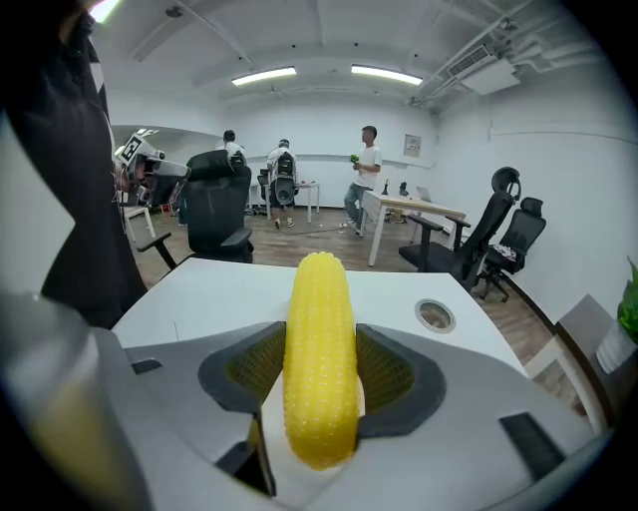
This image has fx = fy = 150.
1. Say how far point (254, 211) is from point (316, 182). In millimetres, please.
1785 millimetres.
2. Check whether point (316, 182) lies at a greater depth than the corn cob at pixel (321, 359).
Yes.
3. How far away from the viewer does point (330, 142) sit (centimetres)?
332.5 centimetres.
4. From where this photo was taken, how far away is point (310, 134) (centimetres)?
328.4 centimetres.
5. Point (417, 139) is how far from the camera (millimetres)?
2927 millimetres.
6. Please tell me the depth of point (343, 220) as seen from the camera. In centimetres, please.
326.2 centimetres.
